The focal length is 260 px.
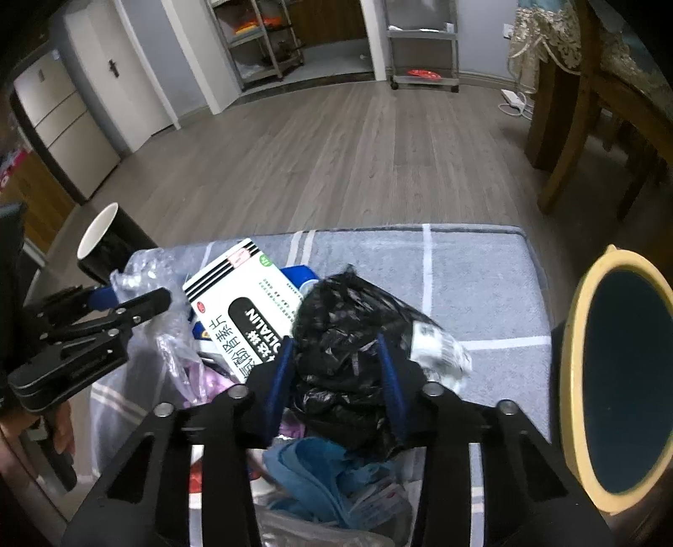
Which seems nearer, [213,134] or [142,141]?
[213,134]

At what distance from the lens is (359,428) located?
0.100 metres

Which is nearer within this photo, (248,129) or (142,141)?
(248,129)

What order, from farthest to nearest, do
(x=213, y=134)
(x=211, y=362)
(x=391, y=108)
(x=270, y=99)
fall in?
(x=270, y=99), (x=213, y=134), (x=391, y=108), (x=211, y=362)

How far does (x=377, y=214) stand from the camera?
1.899 feet

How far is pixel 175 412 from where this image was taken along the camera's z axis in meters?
0.060

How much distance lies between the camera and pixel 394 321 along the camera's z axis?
0.115m

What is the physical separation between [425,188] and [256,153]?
2.121 feet

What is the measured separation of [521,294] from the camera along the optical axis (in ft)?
0.608

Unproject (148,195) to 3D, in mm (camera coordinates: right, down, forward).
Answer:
(-920, -401, 969)

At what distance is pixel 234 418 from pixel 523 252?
26.3cm

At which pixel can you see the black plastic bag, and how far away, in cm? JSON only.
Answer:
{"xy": [345, 337], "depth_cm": 10.9}

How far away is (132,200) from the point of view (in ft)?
3.314

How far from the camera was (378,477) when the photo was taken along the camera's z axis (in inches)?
5.12

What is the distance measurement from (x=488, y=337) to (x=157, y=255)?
0.901 feet

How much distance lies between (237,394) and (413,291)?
172 mm

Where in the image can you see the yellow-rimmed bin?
(576, 337)

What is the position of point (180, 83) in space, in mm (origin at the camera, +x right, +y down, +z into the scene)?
(-1099, -1367, 1174)

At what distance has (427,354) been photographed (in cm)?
11.1
